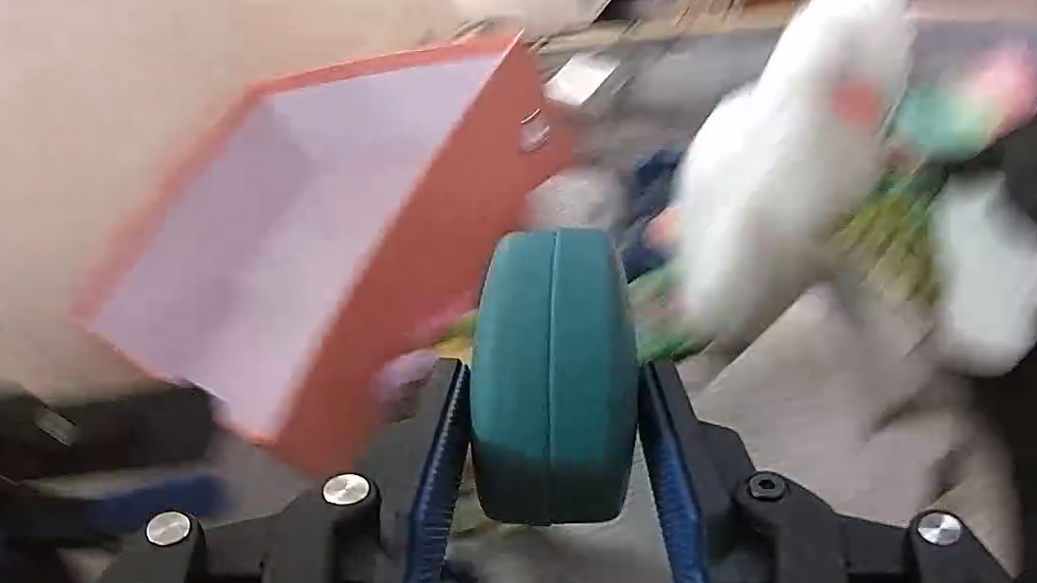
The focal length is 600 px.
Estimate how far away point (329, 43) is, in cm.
66.9
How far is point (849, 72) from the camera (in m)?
0.22
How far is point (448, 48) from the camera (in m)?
0.42
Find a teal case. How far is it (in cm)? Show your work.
Location: (554, 370)
Endpoints: (470, 376), (637, 376)
Size in the image = 637 - 470 = 167 px
Real size ≈ 2.8 cm
Distance from the camera = focal length * real size / size in the image = 600 * 2.8 / 167 = 10.1 cm
